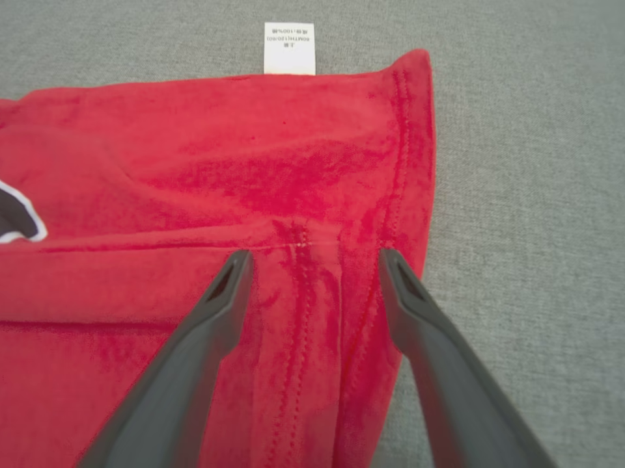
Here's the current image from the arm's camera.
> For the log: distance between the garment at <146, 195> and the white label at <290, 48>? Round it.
4in or so.
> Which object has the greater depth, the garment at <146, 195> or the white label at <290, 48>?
It would be the white label.
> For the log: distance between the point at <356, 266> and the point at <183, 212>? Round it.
About 3in, straight-line.
